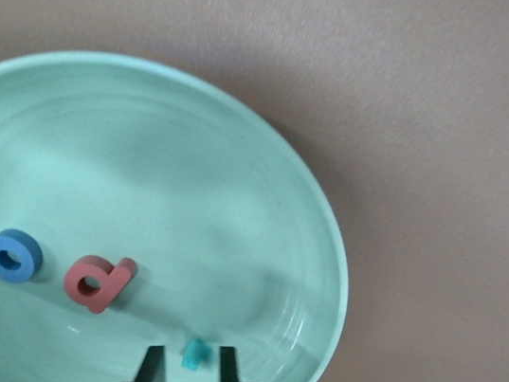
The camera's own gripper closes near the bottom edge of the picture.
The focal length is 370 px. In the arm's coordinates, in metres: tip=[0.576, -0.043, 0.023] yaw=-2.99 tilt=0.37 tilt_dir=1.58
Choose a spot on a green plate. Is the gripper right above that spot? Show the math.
Green plate: pixel (192, 169)
Going straight down, the gripper lands at: (195, 327)
Offset right in the image ≈ 0.002 m
Offset up in the image ≈ 0.083 m
Image right, in the arm's axes = (cos(yaw), sin(yaw)) = (cos(-2.99), sin(-2.99)) = (-0.989, -0.151)
Image up, in the arm's axes = (-sin(yaw), cos(yaw)) = (0.151, -0.989)
Move = offset right * image right + offset up * image up = 0.002 * (-0.989, -0.151) + 0.083 * (0.151, -0.989) = (0.011, -0.082) m
New position = tip + move = (0.576, -0.043) + (0.011, -0.082) = (0.587, -0.125) m
Distance to move = sqrt(0.011^2 + (-0.082)^2) = 0.083 m
Lined up (within 0.02 m)? 0.083 >= 0.02, so no
